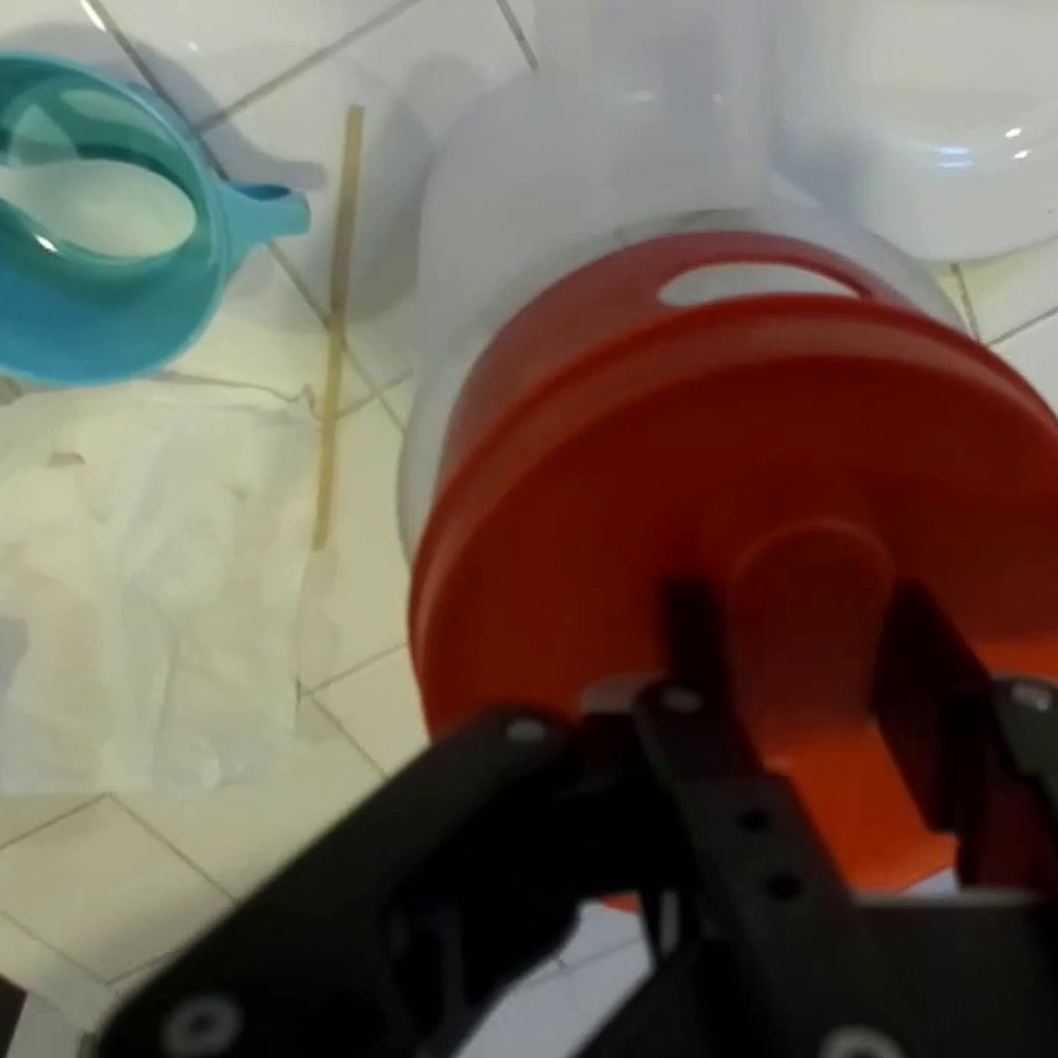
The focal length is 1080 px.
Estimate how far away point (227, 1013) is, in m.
0.081
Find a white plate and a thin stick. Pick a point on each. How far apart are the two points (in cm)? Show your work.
White plate: at (983, 115), depth: about 39.0 cm
Thin stick: at (356, 112), depth: about 36.8 cm
Gap in the image plane: about 22.2 cm
Depth gap = 39.0 - 36.8 = 2.2 cm
Straight-line distance = sqrt(gap in the image plane^2 + depth gap^2) = sqrt(22.2^2 + 2.2^2) = 22.3 cm
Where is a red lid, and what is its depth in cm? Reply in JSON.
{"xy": [786, 450], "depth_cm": 16.0}
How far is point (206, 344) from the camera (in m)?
0.403
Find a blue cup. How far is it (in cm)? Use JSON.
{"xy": [75, 318], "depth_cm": 35.5}
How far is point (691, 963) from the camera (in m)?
0.089
